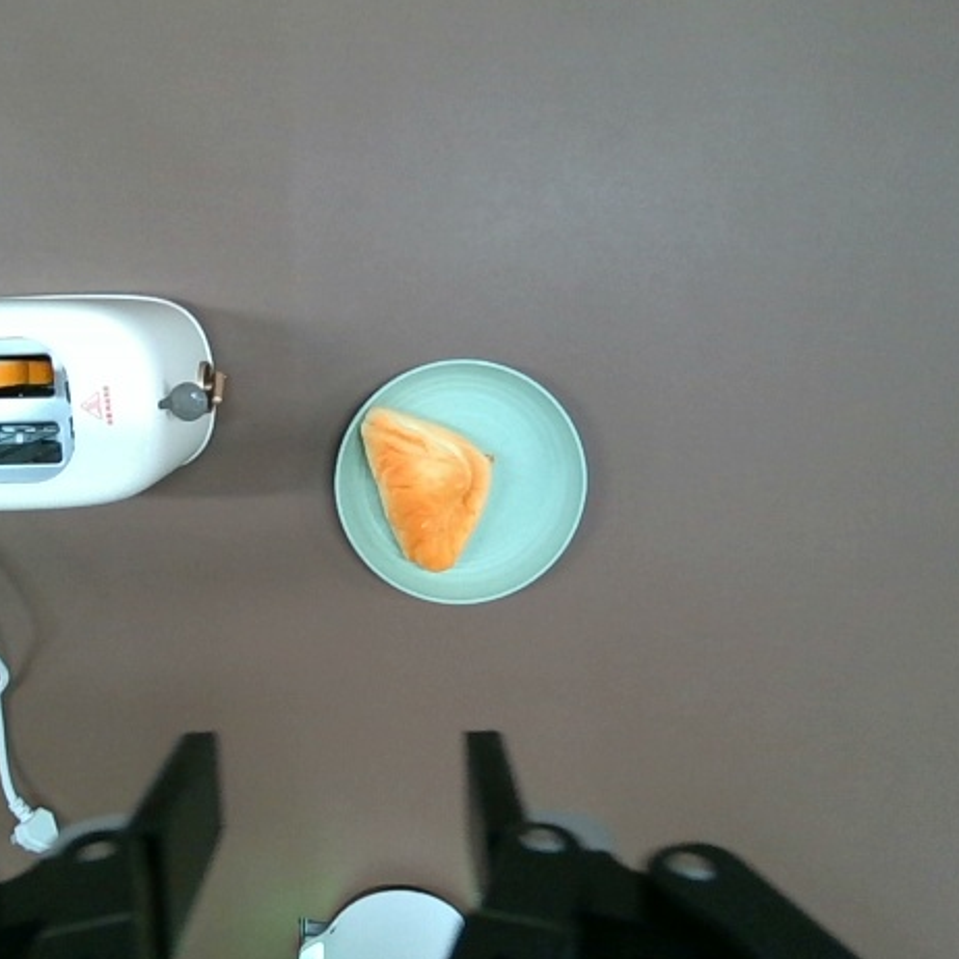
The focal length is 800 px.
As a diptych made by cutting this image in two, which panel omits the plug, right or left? right
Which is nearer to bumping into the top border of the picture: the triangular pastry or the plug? the triangular pastry
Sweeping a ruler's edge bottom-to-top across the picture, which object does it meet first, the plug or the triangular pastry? the plug
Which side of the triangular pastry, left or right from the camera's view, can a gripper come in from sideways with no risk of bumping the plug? right
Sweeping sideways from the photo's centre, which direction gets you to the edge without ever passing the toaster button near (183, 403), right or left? right
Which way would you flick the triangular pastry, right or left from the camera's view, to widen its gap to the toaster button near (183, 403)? right
